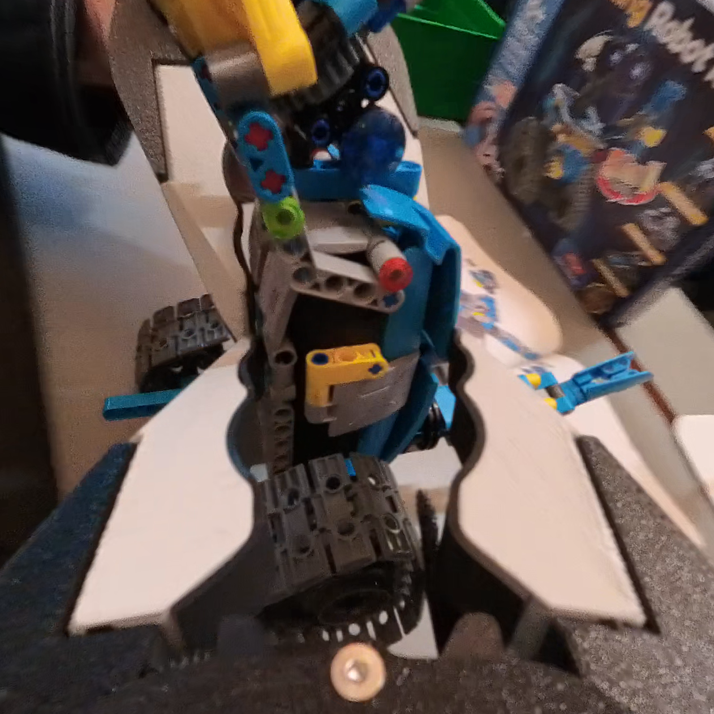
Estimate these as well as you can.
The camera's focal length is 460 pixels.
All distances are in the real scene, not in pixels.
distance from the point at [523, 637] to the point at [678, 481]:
15.6 inches
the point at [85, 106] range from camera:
10.1 inches
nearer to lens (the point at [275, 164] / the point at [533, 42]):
the point at [275, 164]
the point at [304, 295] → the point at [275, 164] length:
1.3 inches
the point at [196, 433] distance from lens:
3.6 inches
